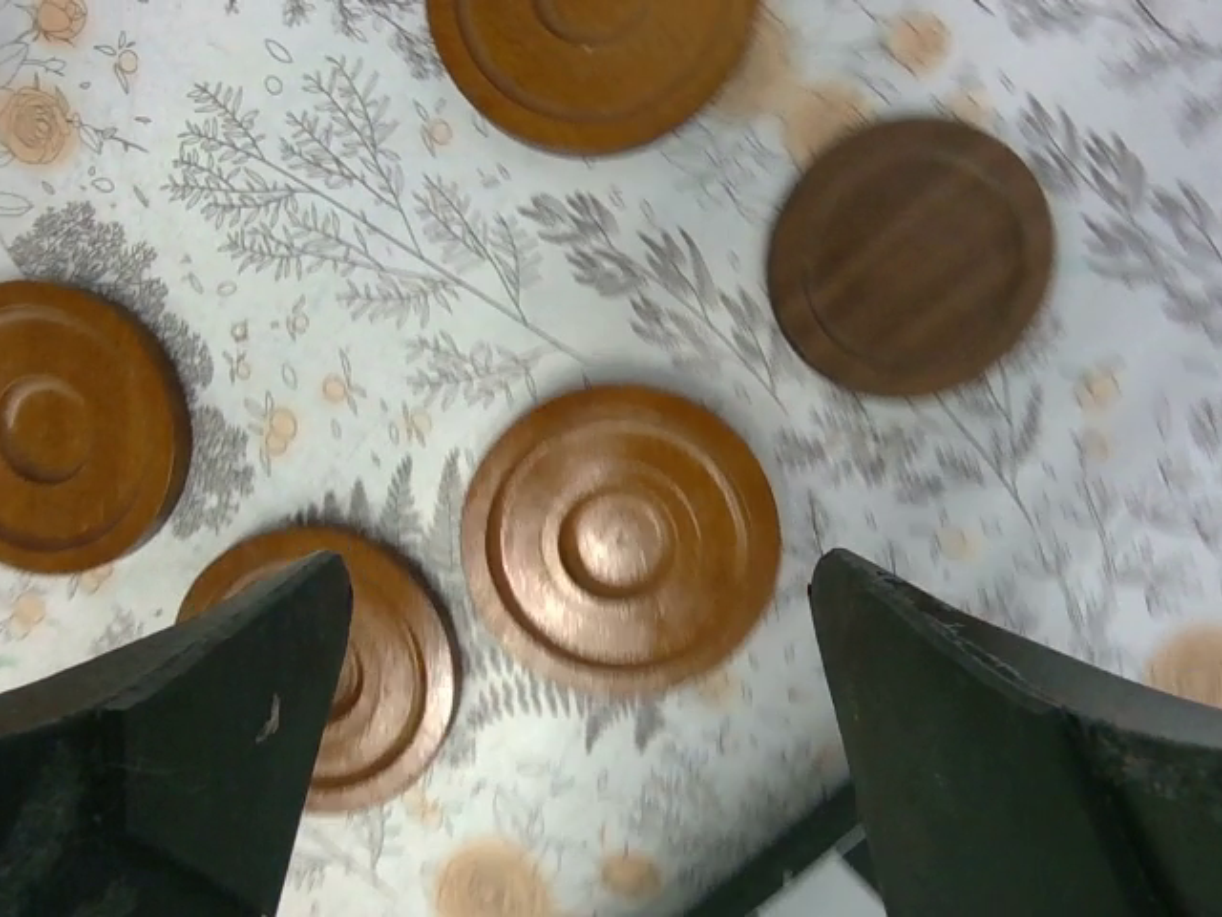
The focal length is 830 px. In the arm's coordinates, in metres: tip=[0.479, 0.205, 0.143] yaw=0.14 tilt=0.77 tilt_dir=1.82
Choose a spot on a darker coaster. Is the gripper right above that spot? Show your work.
Darker coaster: at (619, 501)
Spot straight below the gripper: (627, 479)
Gap right in the image ≈ -0.003 m
Gap up in the image ≈ -0.008 m
Image right, in the arm's axes = (cos(yaw), sin(yaw)) = (cos(0.14), sin(0.14)) = (0.990, 0.140)
Image up, in the arm's axes = (-sin(yaw), cos(yaw)) = (-0.140, 0.990)
Move = gap right * image right + gap up * image up = -0.003 * (0.990, 0.140) + (-0.008) * (-0.140, 0.990) = (-0.002, -0.008) m
Target = tip + move = (0.479, 0.205) + (-0.002, -0.008) = (0.477, 0.197) m
Length of the move = sqrt((-0.002)^2 + (-0.008)^2) = 0.008 m
Lined up (within 0.02 m)? 0.008 < 0.02, so yes
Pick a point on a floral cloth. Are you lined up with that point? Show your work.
Floral cloth: at (224, 161)
Spot straight below the gripper: (627, 479)
Gap right in the image ≈ -0.144 m
Gap up in the image ≈ 0.112 m
Image right, in the arm's axes = (cos(yaw), sin(yaw)) = (cos(0.14), sin(0.14)) = (0.990, 0.140)
Image up, in the arm's axes = (-sin(yaw), cos(yaw)) = (-0.140, 0.990)
Move = gap right * image right + gap up * image up = -0.144 * (0.990, 0.140) + 0.112 * (-0.140, 0.990) = (-0.158, 0.091) m
Target = tip + move = (0.479, 0.205) + (-0.158, 0.091) = (0.321, 0.296) m
Length of the move = sqrt((-0.158)^2 + 0.091^2) = 0.182 m
Lined up (within 0.02 m)? 0.182 >= 0.02, so no
